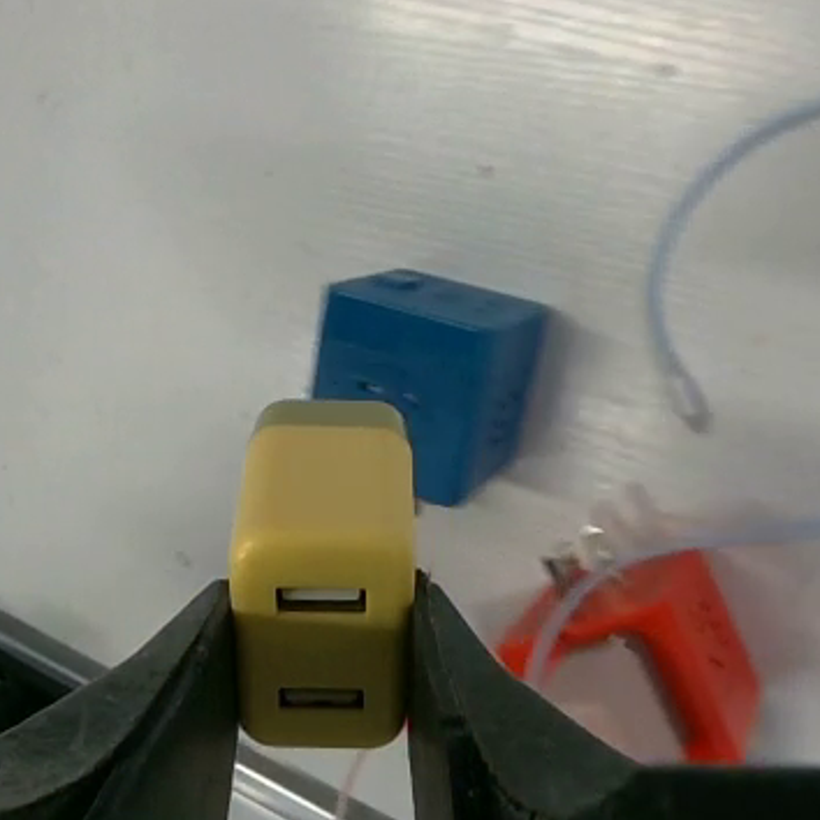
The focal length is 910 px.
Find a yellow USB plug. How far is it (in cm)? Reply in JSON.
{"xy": [325, 517], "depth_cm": 12.9}
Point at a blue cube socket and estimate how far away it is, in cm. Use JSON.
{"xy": [422, 343], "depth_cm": 27.5}
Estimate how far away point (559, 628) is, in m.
0.28
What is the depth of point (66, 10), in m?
0.37
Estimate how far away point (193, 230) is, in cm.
37.3
